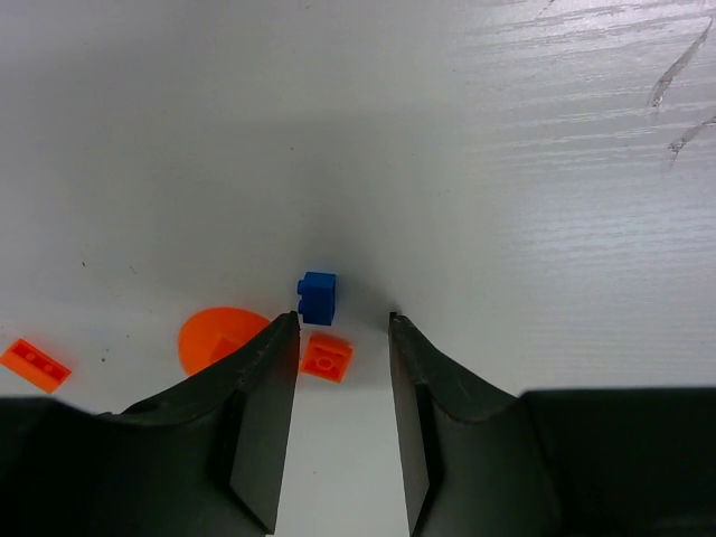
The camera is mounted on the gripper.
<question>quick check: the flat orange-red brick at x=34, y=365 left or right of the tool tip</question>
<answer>Confirmed: left.</answer>
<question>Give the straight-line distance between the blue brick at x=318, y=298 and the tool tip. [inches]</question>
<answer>0.6 inches.</answer>
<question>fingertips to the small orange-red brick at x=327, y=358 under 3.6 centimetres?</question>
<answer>Yes</answer>
